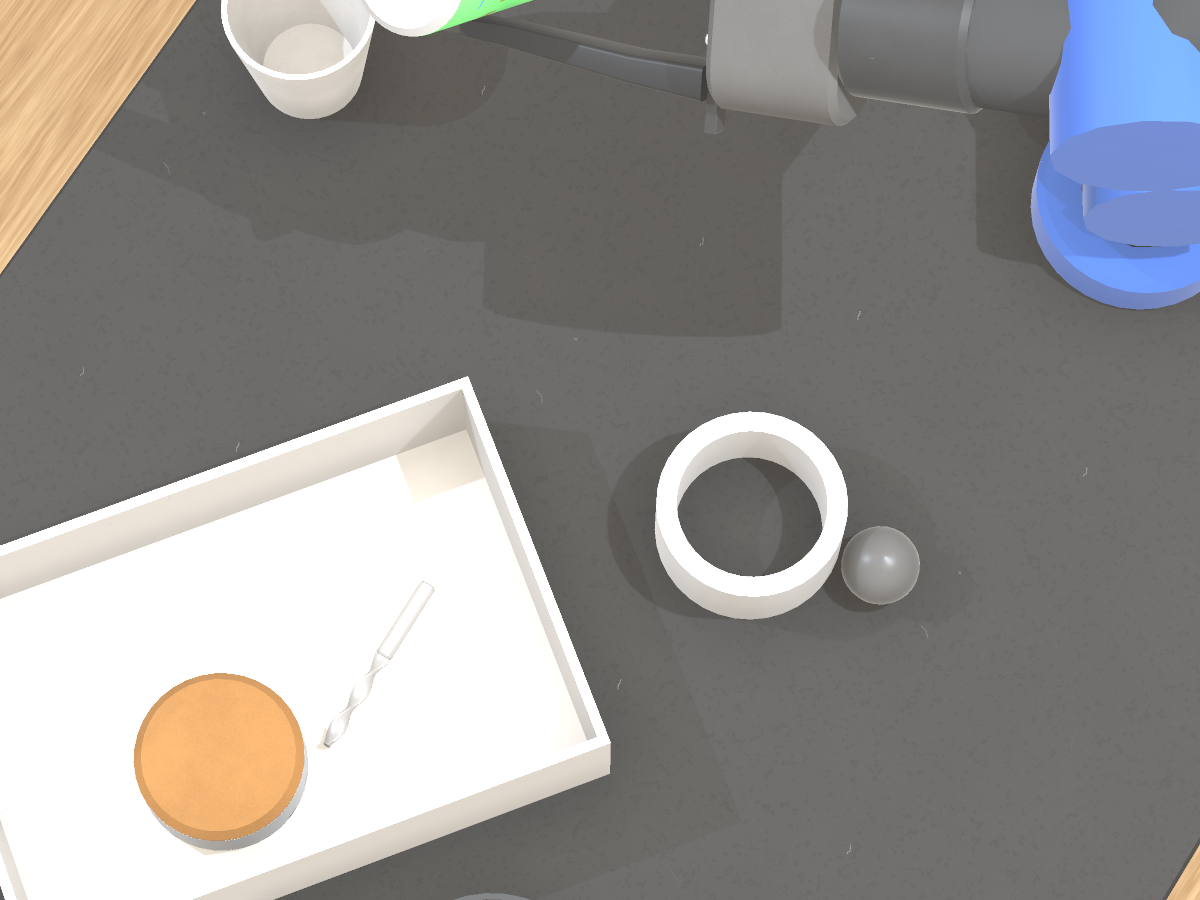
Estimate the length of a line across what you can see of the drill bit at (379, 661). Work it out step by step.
Actual size ≈ 9.8 cm
Edge pixels: (326, 746), (428, 584)
Size in pixels = √((428 - 326)² + (746 - 584)²) = 191 px
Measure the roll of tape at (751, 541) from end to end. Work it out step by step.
Actual size ≈ 10.4 cm
Edge pixels: (751, 412), (751, 618)
Size in pixels = 618 - 412 = 206 px
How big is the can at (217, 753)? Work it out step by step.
Actual size ≈ 8.8 cm
Edge pixels: (182, 682), (260, 840)
Size in pixels = √((260 - 182)² + (840 - 682)²) = 176 px
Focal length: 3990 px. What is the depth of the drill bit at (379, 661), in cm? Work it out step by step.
Depth = focal length × actual size / size in pixels = 3990 × 9.8 / 191 = 204.7 cm
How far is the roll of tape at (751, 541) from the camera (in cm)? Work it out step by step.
Depth = focal length × actual size / size in pixels = 3990 × 10.4 / 206 = 201.4 cm
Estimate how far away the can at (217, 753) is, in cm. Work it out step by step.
Depth = focal length × actual size / size in pixels = 3990 × 8.8 / 176 = 199.5 cm
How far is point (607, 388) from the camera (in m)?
2.073
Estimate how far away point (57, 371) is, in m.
2.075
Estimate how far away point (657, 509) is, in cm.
200.5
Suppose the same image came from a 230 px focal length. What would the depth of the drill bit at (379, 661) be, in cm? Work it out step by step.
Depth = focal length × actual size / size in pixels = 230 × 9.8 / 191 = 11.8 cm
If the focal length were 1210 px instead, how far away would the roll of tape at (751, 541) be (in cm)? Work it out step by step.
Depth = focal length × actual size / size in pixels = 1210 × 10.4 / 206 = 61.1 cm
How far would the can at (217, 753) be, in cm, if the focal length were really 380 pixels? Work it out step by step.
Depth = focal length × actual size / size in pixels = 380 × 8.8 / 176 = 19.0 cm
